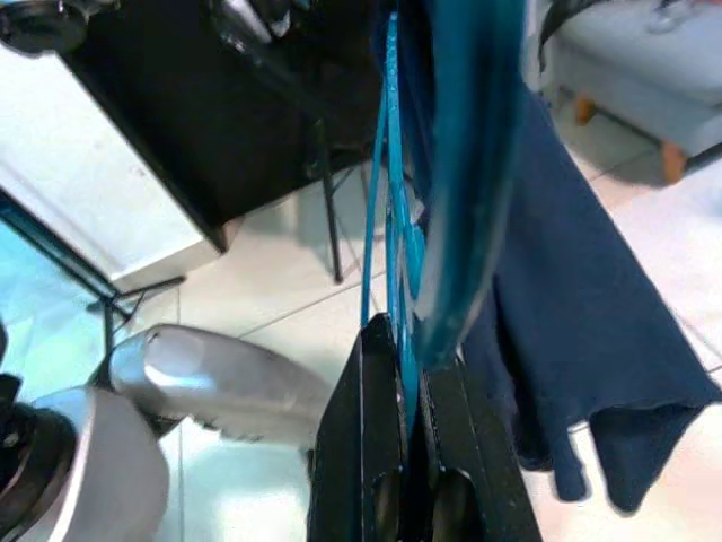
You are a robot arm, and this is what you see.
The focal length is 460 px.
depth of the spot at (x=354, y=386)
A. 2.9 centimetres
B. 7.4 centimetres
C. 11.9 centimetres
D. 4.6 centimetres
B
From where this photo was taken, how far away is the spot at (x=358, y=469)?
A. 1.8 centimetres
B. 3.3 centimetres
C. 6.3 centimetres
C
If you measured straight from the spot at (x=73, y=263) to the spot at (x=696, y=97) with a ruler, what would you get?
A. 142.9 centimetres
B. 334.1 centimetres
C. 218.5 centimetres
A
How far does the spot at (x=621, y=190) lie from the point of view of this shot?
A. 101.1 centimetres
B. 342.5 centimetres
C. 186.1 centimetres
A
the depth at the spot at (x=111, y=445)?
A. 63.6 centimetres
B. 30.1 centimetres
B
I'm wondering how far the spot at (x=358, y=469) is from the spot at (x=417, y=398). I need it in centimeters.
1.5 centimetres
